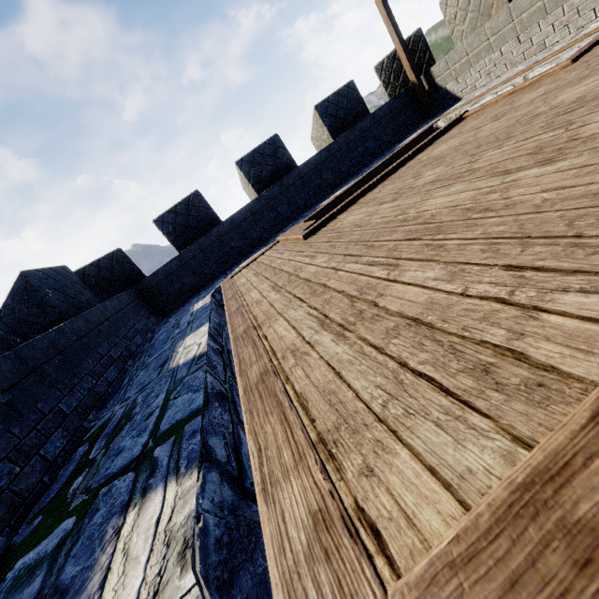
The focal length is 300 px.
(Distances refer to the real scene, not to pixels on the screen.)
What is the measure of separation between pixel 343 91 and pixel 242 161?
3323mm

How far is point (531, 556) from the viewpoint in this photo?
47 cm

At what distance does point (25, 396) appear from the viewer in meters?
2.64

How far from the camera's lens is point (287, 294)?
8.64ft

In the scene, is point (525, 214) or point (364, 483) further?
point (525, 214)

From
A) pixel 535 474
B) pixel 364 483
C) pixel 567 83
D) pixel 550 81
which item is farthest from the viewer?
pixel 550 81

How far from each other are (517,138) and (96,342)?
207 inches

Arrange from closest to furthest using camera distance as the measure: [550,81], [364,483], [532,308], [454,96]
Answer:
[364,483], [532,308], [550,81], [454,96]

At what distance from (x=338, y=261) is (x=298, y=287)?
41 centimetres

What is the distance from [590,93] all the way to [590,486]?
2.95 m

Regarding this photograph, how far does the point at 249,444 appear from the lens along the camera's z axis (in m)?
1.15

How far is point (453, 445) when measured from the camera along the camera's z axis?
72cm

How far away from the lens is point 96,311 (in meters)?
4.79

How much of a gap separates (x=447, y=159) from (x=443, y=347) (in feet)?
9.50

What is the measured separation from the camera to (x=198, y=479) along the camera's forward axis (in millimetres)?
1235

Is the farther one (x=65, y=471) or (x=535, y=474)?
(x=65, y=471)

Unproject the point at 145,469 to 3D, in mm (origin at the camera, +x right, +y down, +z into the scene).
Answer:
(-804, 887, 1563)

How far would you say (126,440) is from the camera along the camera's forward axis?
2076 mm

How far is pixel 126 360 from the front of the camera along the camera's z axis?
4.56 metres

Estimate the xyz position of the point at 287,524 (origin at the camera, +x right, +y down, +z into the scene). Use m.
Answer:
(-0.03, 0.58, 0.77)

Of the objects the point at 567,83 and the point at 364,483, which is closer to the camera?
the point at 364,483

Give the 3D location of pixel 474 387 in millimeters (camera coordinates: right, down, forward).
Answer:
(476, 240, 812)

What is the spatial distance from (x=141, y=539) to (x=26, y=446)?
1.99 meters
